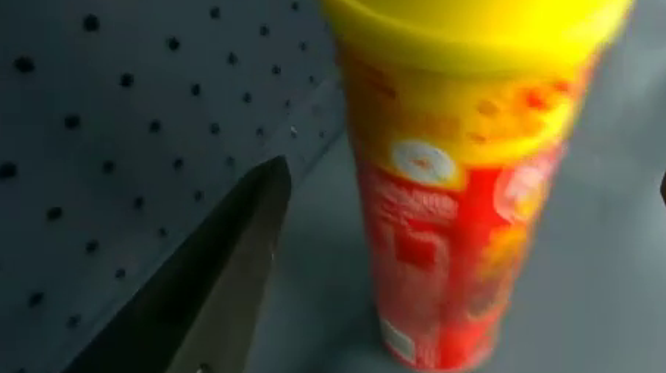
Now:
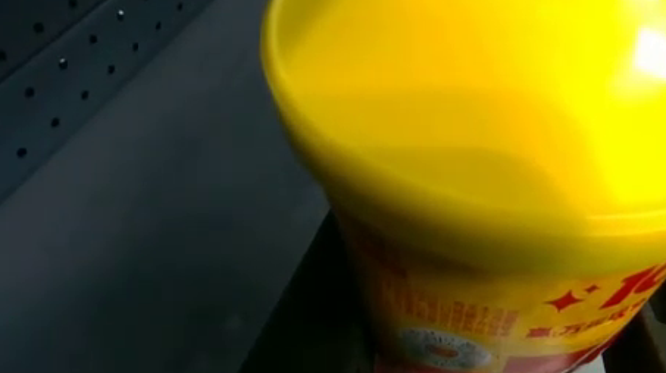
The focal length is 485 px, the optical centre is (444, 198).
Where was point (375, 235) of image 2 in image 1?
on the gripper
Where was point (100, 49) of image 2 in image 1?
[295, 141]
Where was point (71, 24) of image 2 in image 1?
[279, 122]
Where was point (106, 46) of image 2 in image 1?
[300, 138]
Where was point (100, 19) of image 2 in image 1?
[300, 114]
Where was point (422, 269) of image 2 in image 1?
on the gripper
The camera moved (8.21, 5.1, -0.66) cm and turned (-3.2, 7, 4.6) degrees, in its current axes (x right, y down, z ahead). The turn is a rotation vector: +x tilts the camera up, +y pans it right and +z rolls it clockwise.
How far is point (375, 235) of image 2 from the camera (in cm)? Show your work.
Same point in image 1: it moves with the camera, so can't triangulate
Depth ≈ 5.8 cm
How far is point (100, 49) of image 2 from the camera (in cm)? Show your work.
Same point in image 1: (295, 141)
Lens distortion: small
Corrected for the turn = (295, 141) rotated by (3.2, -7, -4.6) degrees = (220, 125)
Shift in x = 220 - 100 = 120 px
Pixels from centre = 220 - 444 = -224 px
Depth = (focal length × move right - pixels from centre × move ahead) / shift = (485 × 8.21 - (-224) × (-0.66)) / 120 = (3981.85 - 147.84) / 120 = 3834.01 / 120 = 32.0 cm
